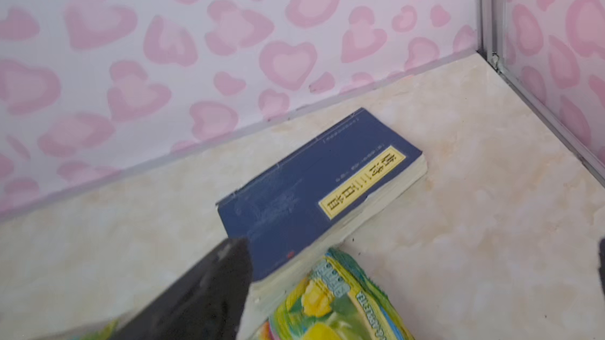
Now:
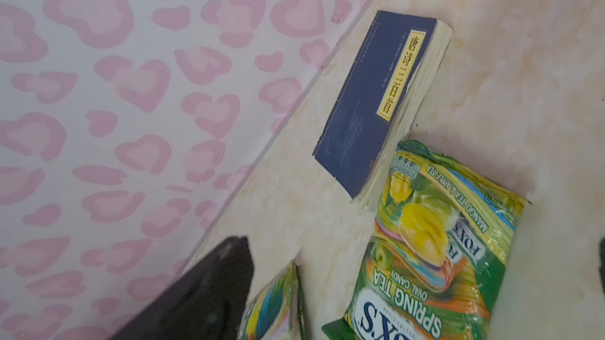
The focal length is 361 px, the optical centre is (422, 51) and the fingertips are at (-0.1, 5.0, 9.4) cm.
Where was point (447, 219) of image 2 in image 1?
out of view
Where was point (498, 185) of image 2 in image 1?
out of view
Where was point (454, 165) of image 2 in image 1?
[386, 305]
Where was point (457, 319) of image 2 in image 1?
out of view
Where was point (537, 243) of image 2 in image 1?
out of view
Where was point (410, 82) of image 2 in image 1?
[371, 194]
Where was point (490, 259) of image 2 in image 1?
out of view
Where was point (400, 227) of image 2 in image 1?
out of view
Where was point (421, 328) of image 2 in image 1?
out of view
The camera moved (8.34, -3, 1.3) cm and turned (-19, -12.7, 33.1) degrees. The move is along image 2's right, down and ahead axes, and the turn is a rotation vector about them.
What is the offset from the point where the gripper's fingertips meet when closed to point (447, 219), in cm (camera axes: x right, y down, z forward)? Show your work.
Match in image 1: out of view, so can't triangulate
Depth by eye ≈ 26.1 cm
Right of the camera ≈ 1.8 cm
Down from the camera ≈ 11.4 cm
From the fingertips = (right, down, depth) - fingertips = (1.8, 11.4, 26.1) - (-0.1, 5.0, 9.4) = (1.9, 6.4, 16.7) cm
Between the fingers? no
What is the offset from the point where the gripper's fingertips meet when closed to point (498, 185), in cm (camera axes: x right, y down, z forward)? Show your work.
Match in image 1: out of view, so can't triangulate
Depth by eye ≈ 26.8 cm
Right of the camera ≈ 5.6 cm
Down from the camera ≈ 9.3 cm
From the fingertips = (right, down, depth) - fingertips = (5.6, 9.3, 26.8) - (-0.1, 5.0, 9.4) = (5.7, 4.3, 17.4) cm
Between the fingers? no
